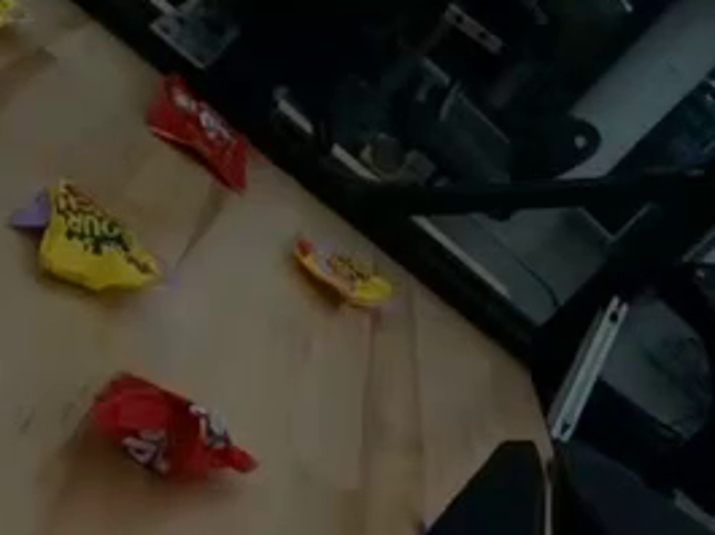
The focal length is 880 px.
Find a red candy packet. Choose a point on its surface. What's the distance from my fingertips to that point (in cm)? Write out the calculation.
Where the fingertips would meet: at (553, 488), depth ≈ 11.0 cm
Red candy packet: at (163, 430), depth ≈ 34.5 cm
Forward = object depth - fingertip depth = 34.5 - 11.0 = 23.5 cm
Right of the fingertips ≈ -13.2 cm
Down from the fingertips ≈ 1.9 cm
Distance = sqrt(forward^2 + right^2 + down^2) = sqrt(23.5^2 + (-13.2)^2 + 1.9^2) = 27.0 cm
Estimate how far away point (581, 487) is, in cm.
9.1
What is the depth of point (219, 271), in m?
0.520
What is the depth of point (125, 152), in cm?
53.7
